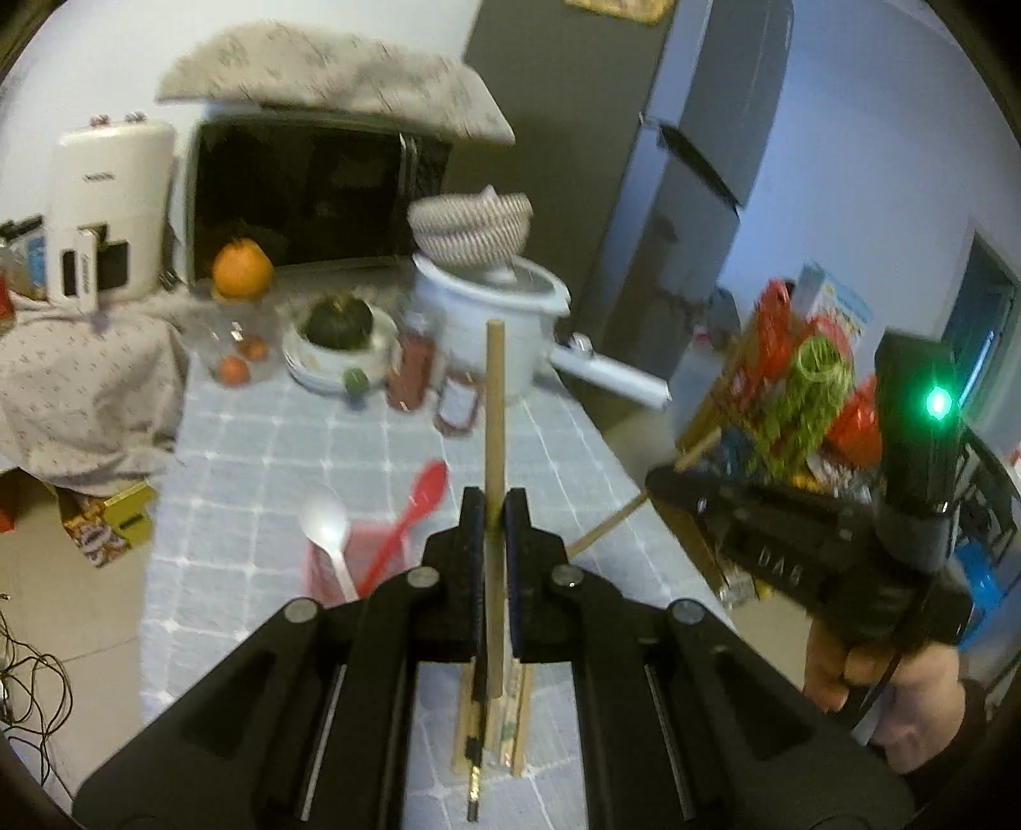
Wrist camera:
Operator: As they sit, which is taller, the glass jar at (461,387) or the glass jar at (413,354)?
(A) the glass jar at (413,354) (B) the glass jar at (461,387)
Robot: A
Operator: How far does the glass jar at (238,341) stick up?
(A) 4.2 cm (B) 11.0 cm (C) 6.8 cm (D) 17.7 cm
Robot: B
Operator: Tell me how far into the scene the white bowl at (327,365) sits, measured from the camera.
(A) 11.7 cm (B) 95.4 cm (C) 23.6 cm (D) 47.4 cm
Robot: D
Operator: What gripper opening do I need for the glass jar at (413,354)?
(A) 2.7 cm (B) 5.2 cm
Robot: B
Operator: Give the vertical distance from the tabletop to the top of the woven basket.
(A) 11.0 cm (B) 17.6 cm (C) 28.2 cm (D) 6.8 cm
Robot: C
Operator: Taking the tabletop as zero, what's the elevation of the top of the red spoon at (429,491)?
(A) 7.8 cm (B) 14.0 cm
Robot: B
